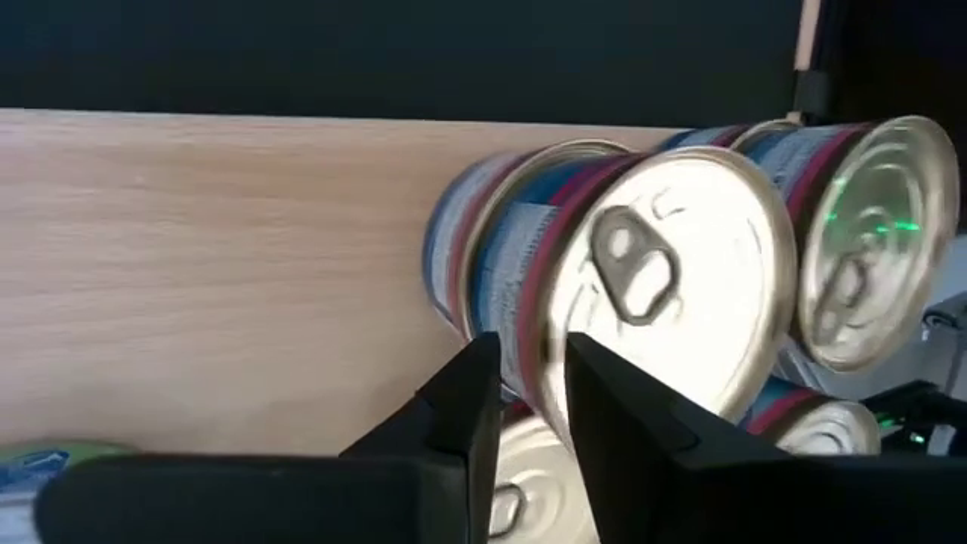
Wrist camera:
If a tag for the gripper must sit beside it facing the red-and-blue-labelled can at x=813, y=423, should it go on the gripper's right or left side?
right
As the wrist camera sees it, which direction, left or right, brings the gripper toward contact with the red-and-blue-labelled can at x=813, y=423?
right
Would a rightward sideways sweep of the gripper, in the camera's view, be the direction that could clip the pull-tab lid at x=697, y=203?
yes
